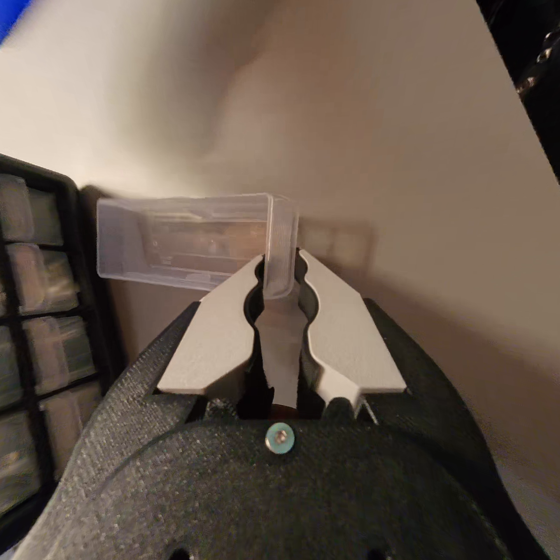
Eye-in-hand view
[request] How far is the beige table at column 394, row 151 to point column 278, row 52? In inches, please. Return JSON.
[reply] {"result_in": 4.4}
[request] What is the depth value of the beige table at column 394, row 151? In inches, please. Return JSON.
[reply] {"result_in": 5.6}
[request] Say how far point column 176, row 546 is from point column 315, row 212. In inches, please. Return JSON.
[reply] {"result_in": 6.1}
[request] What's nearer the camera in this picture, the black cabinet at column 45, row 272 or point column 356, row 207? Return JSON.
[reply] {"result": "point column 356, row 207"}
